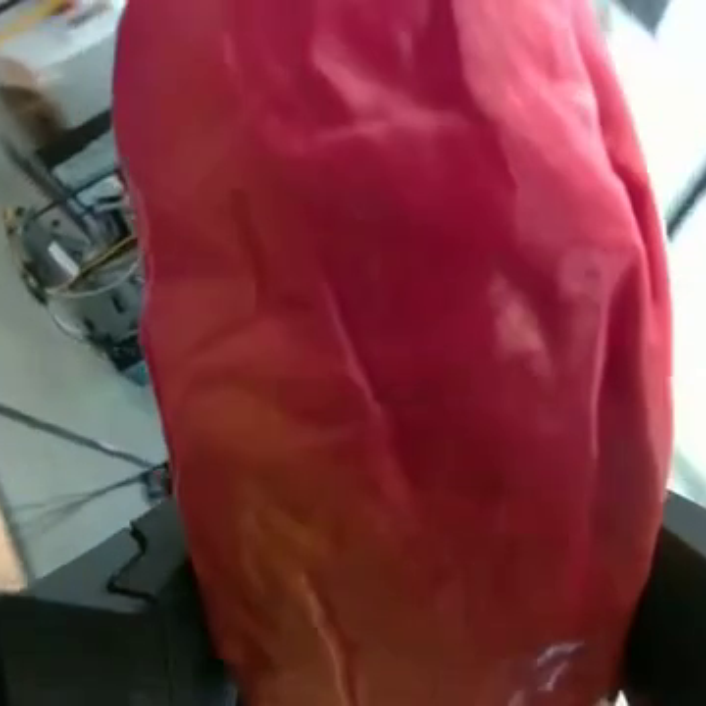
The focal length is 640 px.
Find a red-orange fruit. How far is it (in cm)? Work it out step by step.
Position in the image: (397, 353)
Endpoints: (146, 353), (671, 353)
Size in pixels = 671 - 146 = 525 px
True size ~ 5.6 cm
Depth = focal length * true size / size in pixels = 640 * 5.6 / 525 = 6.8 cm
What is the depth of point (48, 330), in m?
4.059
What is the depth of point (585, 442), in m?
0.065
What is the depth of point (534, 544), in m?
0.066
